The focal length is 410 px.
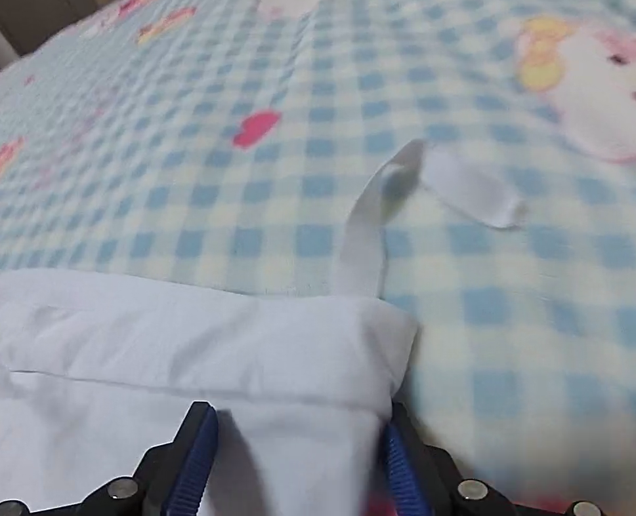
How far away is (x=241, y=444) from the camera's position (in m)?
0.109

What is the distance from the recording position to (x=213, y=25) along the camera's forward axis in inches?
14.93

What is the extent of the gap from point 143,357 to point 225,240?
0.202ft

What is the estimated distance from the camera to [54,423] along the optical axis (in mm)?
134

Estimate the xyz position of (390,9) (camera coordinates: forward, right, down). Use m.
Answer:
(0.273, 0.059, -0.198)

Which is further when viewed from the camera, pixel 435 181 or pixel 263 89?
pixel 263 89

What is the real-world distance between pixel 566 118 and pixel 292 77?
0.553 feet

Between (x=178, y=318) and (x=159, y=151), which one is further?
(x=159, y=151)

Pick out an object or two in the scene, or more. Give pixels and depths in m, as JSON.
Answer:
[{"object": "checked blanket", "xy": [525, 309], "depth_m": 0.119}, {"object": "white strap", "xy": [374, 223], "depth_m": 0.155}]

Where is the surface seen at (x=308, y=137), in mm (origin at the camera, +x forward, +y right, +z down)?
(201, -4, -62)

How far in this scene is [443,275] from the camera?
0.442 feet

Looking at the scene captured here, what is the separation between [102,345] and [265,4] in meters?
0.382

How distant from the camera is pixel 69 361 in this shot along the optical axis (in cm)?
15.1

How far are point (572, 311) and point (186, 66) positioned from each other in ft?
1.145

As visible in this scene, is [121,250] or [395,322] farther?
[121,250]

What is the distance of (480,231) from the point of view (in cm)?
14.1

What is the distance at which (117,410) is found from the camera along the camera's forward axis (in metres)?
0.130

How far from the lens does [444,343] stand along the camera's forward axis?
121mm
